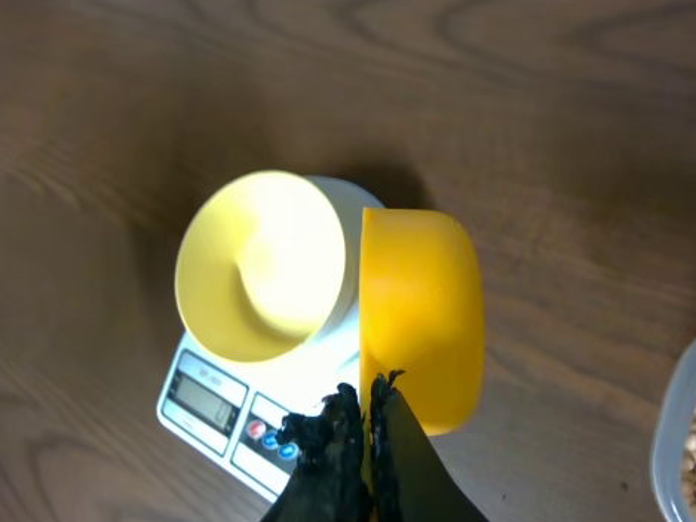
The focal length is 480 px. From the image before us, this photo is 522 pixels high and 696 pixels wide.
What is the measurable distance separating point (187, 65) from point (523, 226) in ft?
1.19

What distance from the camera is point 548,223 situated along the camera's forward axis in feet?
1.04

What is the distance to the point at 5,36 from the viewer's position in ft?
2.03

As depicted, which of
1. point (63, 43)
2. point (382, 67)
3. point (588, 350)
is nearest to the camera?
point (588, 350)

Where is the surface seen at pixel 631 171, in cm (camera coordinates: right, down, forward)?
(18.2, -5.8, 30.5)

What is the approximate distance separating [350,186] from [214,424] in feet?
0.66

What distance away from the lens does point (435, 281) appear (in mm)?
115

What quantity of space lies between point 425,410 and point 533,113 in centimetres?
28.9

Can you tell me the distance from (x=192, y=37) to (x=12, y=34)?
0.30 metres

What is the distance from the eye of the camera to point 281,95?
42.5cm

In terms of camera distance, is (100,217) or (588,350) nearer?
(588,350)

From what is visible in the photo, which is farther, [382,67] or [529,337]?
[382,67]

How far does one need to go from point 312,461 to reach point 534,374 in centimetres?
26.0

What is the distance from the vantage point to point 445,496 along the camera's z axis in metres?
0.06

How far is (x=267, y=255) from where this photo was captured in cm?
33.7

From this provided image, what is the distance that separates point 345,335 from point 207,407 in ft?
0.42

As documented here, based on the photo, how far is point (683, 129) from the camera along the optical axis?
30.0cm

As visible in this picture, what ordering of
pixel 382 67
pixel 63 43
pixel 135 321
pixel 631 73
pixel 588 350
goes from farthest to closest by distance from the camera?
pixel 63 43 → pixel 135 321 → pixel 382 67 → pixel 631 73 → pixel 588 350

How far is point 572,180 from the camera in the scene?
31.7 centimetres

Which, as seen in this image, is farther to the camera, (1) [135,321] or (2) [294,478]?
(1) [135,321]

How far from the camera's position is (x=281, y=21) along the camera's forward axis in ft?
1.47

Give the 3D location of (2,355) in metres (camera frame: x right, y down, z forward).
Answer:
(-0.343, 0.094, 0.477)

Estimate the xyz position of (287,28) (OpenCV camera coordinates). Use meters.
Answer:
(-0.056, -0.214, 0.442)
